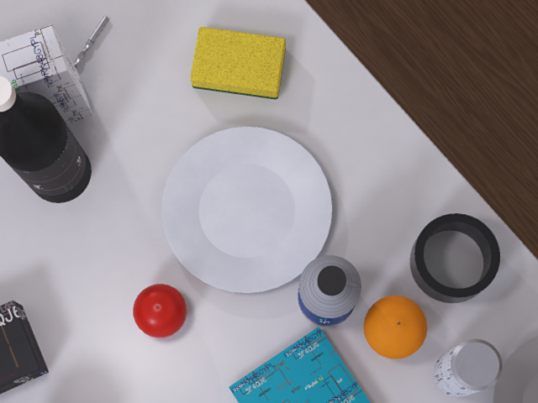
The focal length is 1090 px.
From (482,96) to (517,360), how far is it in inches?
34.18

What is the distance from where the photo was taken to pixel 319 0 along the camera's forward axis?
2056mm

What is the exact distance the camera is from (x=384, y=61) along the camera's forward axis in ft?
6.65

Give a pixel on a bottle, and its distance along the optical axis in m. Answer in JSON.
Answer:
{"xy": [41, 146], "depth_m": 1.106}

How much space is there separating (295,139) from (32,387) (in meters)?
0.42

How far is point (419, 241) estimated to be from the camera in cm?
123.2

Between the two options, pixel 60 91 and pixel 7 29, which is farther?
pixel 7 29

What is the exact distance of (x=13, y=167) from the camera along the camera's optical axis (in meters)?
1.15

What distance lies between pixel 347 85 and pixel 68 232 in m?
0.38

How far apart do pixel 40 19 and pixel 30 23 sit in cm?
1.3

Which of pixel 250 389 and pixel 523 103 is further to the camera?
pixel 523 103

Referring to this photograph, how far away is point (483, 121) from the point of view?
199.9 centimetres

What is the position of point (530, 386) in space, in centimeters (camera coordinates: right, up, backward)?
(29.6, -21.0, -123.8)

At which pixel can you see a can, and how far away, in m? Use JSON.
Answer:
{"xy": [468, 368], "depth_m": 1.114}

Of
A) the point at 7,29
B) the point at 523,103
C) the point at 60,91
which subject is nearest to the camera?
the point at 60,91

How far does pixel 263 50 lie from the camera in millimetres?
1302

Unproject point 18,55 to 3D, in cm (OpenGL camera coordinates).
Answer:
(-26.7, 15.6, -116.7)

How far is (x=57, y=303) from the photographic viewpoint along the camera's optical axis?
126.9cm

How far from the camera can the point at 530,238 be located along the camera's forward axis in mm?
1950
